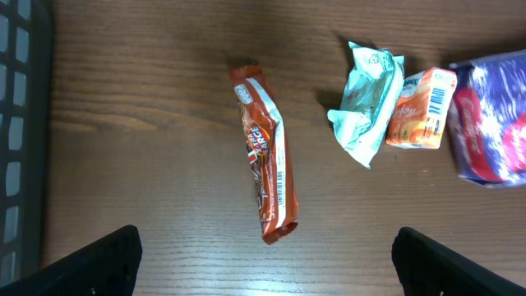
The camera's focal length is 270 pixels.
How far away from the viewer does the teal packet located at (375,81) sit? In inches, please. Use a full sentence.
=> Seen from the camera, the teal packet located at (375,81) lies at a depth of 10.2 inches.
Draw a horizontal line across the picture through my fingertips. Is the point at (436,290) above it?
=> No.
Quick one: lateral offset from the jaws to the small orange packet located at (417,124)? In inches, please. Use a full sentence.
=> In the left-right direction, the small orange packet located at (417,124) is displaced from the claw by 5.6 inches right.
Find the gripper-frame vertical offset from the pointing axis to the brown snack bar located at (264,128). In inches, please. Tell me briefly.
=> You'd move 0.9 inches down.
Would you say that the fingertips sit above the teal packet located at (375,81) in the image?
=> No.
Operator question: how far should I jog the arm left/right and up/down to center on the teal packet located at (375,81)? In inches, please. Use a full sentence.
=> To point right at the teal packet located at (375,81), I need to shift 4.2 inches right and 0.7 inches up.
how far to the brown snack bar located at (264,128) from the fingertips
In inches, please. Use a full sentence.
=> The Euclidean distance from the gripper fingertips to the brown snack bar located at (264,128) is 6.7 inches.
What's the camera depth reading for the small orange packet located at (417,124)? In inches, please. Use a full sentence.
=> The estimated depth of the small orange packet located at (417,124) from the camera is 9.8 inches.
